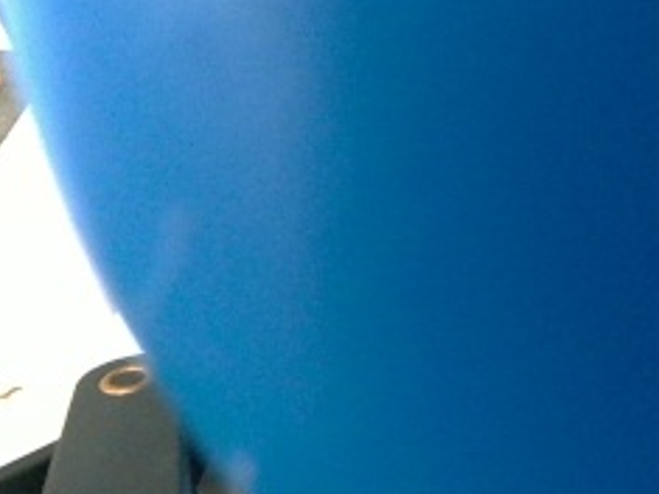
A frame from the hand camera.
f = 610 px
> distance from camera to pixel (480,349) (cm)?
About 4.7 cm
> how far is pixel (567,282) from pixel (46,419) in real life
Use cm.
About 45.0 cm
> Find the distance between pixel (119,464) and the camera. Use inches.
About 2.9 in
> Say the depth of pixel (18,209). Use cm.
About 70.0 cm
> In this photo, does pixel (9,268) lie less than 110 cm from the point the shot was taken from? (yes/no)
Yes
